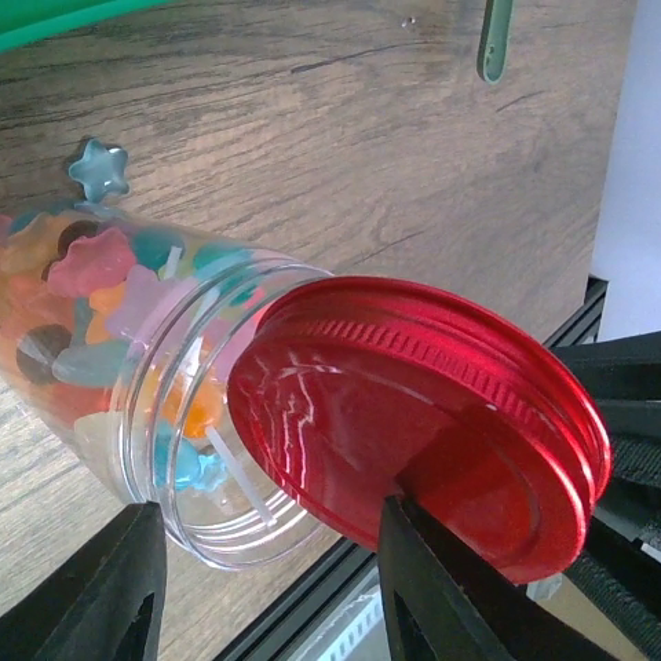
Input: Estimate the red lid's real width, not how big it looks in the image.
Output: 5.7 cm
Input: What depth does the camera see the red lid at?
Output: 7.8 cm
Input: Compute the depth of the jar at (116, 317) in camera coordinates.
Output: 11.9 cm
